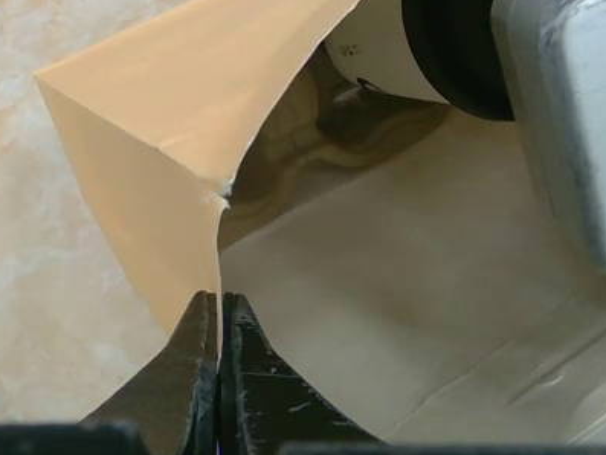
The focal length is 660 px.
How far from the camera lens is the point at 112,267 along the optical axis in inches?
14.20

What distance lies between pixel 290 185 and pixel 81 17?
0.219m

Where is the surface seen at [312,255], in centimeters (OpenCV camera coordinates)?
(0.3, 1.4, 33.4)

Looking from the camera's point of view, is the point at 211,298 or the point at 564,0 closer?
the point at 564,0

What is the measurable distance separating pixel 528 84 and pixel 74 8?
0.430m

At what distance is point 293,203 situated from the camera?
345 millimetres

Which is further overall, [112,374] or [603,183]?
[112,374]

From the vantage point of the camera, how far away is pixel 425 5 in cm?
22.8

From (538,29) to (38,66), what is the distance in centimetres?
41.0

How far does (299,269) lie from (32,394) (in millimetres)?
153

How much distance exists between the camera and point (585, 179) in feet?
0.288

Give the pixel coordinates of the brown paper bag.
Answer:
(205, 61)

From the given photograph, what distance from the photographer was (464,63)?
23.1cm

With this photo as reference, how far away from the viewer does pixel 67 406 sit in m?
0.326

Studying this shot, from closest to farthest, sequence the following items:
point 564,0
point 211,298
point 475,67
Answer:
point 564,0 < point 211,298 < point 475,67

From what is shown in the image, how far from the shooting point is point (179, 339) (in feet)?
0.366

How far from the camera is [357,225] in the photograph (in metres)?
0.341

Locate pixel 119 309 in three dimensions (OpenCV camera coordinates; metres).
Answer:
(-0.100, 0.044, 0.350)
